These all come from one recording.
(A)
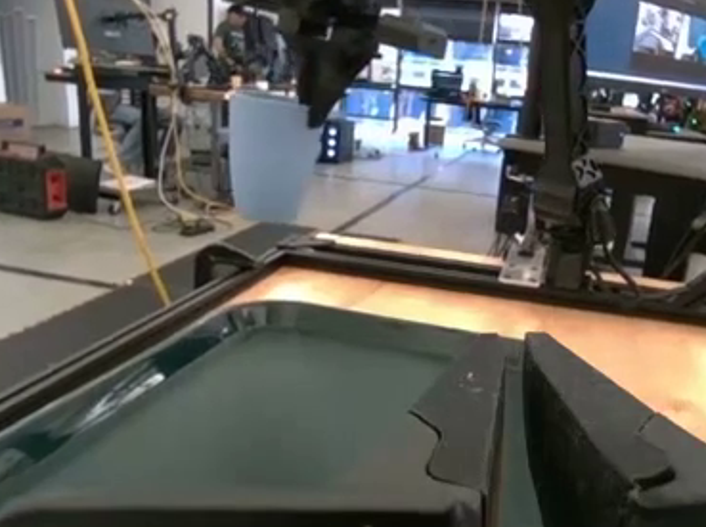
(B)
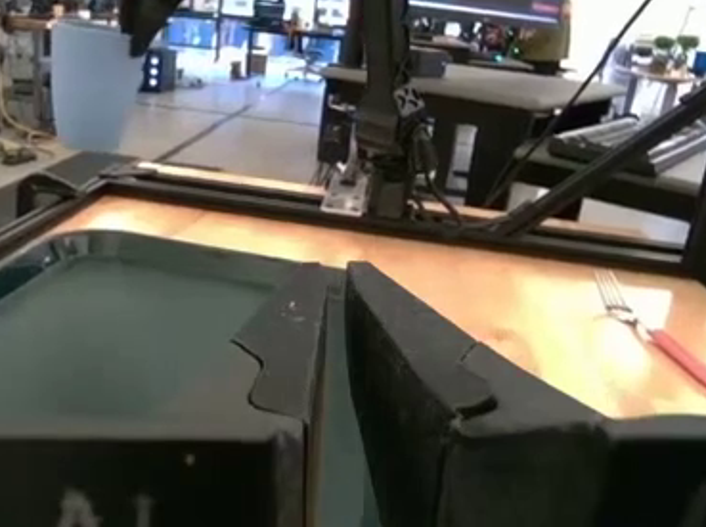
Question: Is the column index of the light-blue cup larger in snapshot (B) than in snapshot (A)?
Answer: no

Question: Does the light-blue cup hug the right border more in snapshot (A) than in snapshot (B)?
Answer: yes

